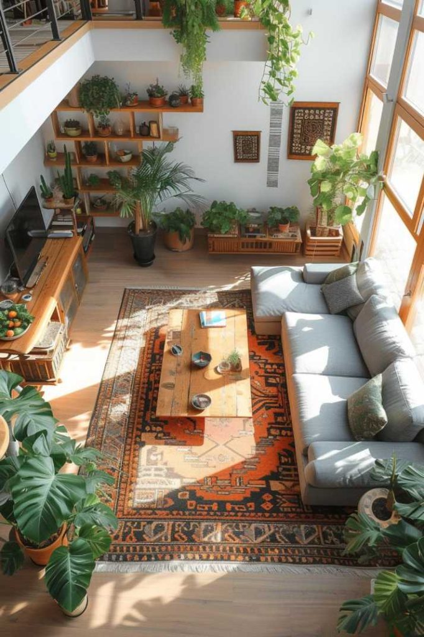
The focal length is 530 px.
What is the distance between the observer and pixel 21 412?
3.20 meters

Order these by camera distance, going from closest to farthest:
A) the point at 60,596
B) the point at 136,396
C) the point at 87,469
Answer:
the point at 60,596
the point at 87,469
the point at 136,396

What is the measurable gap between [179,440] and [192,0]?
160 inches

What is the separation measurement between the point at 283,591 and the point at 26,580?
1.80 meters

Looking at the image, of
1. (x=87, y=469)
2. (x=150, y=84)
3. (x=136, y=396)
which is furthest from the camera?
(x=150, y=84)

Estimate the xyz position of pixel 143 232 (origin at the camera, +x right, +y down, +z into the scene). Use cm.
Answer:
(-85, -107, 661)

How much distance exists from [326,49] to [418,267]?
3.15 m

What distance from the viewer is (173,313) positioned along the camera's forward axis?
5527mm

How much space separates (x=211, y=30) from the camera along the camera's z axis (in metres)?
5.37

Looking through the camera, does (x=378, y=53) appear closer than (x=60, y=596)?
No

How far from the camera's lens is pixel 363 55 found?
20.0ft

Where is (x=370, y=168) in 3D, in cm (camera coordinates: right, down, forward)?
(168, -159, 558)

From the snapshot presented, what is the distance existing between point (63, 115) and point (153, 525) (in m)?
5.09

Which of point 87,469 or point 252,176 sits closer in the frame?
point 87,469

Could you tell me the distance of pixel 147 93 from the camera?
6438mm

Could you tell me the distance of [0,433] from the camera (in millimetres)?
2201

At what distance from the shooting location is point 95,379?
5.26 metres

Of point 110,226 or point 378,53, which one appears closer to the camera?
point 378,53

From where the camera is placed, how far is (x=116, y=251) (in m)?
7.13

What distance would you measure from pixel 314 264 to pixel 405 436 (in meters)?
2.51

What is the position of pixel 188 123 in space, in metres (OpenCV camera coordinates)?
(-0.30, -2.47, 6.66)

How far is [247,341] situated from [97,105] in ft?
10.7

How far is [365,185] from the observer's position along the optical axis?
20.6ft
